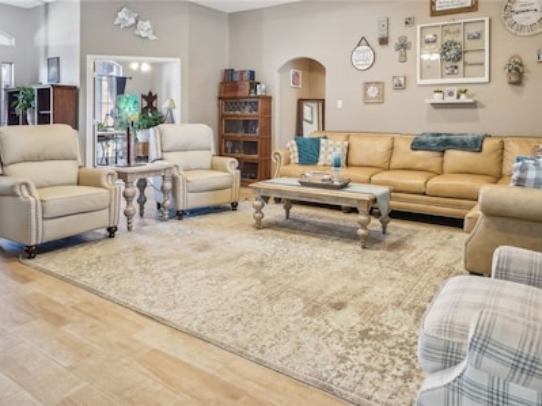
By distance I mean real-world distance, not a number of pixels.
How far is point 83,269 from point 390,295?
215cm

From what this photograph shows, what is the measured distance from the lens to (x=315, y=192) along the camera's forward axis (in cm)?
427

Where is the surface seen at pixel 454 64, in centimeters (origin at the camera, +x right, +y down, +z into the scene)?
(222, -168, 566)

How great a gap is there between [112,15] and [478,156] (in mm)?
5393

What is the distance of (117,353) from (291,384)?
842mm

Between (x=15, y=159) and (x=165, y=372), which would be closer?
(x=165, y=372)

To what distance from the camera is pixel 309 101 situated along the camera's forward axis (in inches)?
315

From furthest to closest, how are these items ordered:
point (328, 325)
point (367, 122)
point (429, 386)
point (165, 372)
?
point (367, 122)
point (328, 325)
point (165, 372)
point (429, 386)

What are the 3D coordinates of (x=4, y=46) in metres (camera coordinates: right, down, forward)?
(-3.98, -2.36, 7.76)

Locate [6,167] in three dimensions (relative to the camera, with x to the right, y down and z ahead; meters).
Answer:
(-2.14, -0.29, 4.20)

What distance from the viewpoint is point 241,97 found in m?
7.64

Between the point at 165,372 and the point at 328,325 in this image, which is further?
the point at 328,325

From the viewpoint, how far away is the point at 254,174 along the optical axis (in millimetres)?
7703

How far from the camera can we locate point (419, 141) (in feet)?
18.3

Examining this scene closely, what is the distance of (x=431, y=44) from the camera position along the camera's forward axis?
229 inches

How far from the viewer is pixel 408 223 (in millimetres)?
5020

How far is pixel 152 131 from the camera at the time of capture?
18.5 ft

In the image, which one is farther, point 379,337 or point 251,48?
point 251,48

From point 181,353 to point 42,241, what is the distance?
2111 millimetres

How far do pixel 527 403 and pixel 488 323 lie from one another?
0.87 ft

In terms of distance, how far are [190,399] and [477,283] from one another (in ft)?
3.82

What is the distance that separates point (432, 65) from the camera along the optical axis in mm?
5816

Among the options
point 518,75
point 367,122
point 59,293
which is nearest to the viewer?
point 59,293
